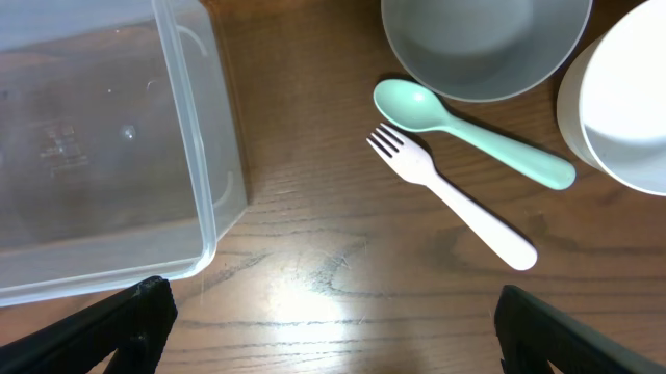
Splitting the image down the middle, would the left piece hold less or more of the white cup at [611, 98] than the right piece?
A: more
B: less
B
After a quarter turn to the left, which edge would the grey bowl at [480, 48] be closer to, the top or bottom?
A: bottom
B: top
B
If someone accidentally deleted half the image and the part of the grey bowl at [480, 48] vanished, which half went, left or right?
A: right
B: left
A
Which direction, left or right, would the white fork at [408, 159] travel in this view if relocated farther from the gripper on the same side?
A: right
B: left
A
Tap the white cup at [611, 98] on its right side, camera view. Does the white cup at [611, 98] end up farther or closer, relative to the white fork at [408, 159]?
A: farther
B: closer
B
